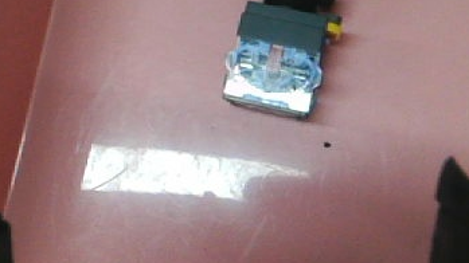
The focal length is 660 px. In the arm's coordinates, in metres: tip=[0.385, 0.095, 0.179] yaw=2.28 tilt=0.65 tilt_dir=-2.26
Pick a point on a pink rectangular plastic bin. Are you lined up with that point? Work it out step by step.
Pink rectangular plastic bin: at (212, 247)
Spot straight below the gripper: (271, 247)
Offset right in the picture ~ -0.023 m
Offset up in the picture ~ 0.000 m
Picture right, in the arm's axes = (cos(yaw), sin(yaw)) = (cos(2.28), sin(2.28)) = (-0.651, 0.759)
Picture up, in the arm's axes = (-sin(yaw), cos(yaw)) = (-0.759, -0.651)
Move = offset right * picture right + offset up * picture up = -0.023 * (-0.651, 0.759) + 0.000 * (-0.759, -0.651) = (0.015, -0.017) m
Target = tip + move = (0.385, 0.095) + (0.015, -0.017) = (0.400, 0.078) m
Length of the move = sqrt(0.015**2 + (-0.017)**2) = 0.023 m
Lined up (within 0.02 m)? 0.023 >= 0.02, so no
